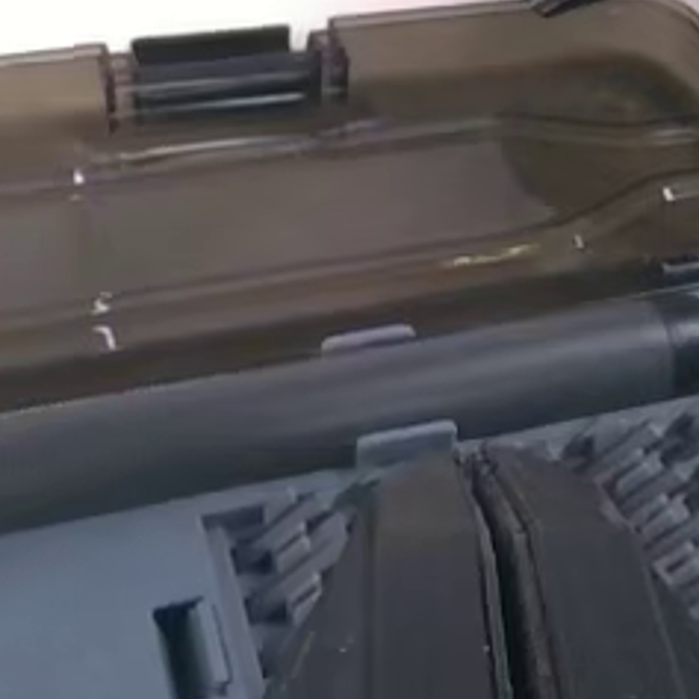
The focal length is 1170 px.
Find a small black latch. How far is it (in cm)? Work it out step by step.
Location: (234, 69)
Endpoints: (133, 81), (318, 63)
Apparent size = √((318 - 133)² + (81 - 63)²) = 186 px
Real size ≈ 3.7 cm
Distance = focal length × real size / apparent size = 1170 × 3.7 / 186 = 23.3 cm
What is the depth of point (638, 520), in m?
0.17
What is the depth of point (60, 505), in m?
0.17
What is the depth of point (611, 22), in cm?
25.2
